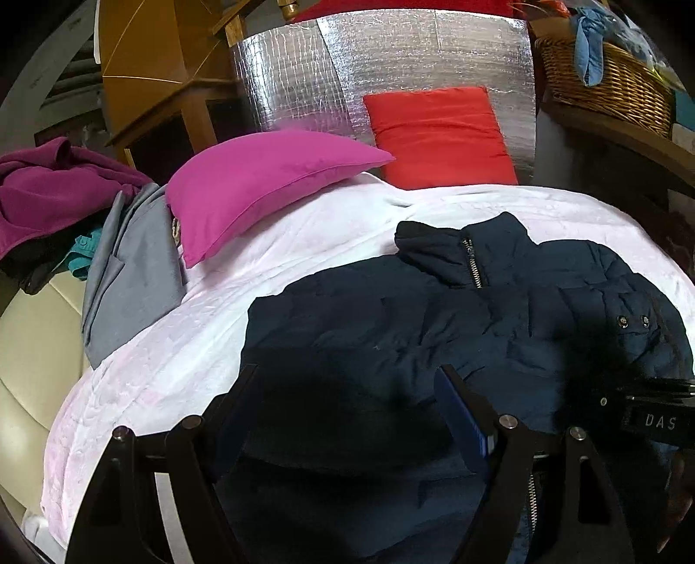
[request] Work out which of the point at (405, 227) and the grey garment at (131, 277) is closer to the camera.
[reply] The point at (405, 227), I think.
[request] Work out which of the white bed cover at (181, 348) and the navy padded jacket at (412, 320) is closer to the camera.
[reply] The navy padded jacket, I think.
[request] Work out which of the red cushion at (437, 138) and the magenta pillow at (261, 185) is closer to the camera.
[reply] The magenta pillow, I think.
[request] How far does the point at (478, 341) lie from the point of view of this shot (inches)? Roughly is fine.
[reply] 7 in, roughly.
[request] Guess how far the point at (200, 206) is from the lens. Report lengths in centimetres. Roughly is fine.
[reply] I'd say 35 cm.
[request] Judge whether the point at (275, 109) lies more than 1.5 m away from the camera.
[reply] No.
